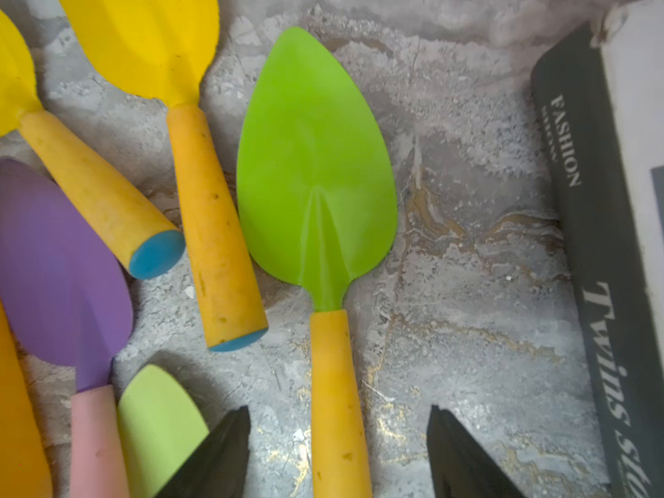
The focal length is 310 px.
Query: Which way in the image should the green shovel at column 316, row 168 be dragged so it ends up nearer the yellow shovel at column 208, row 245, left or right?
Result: left
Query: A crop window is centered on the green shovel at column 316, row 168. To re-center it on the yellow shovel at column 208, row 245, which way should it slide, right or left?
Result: left
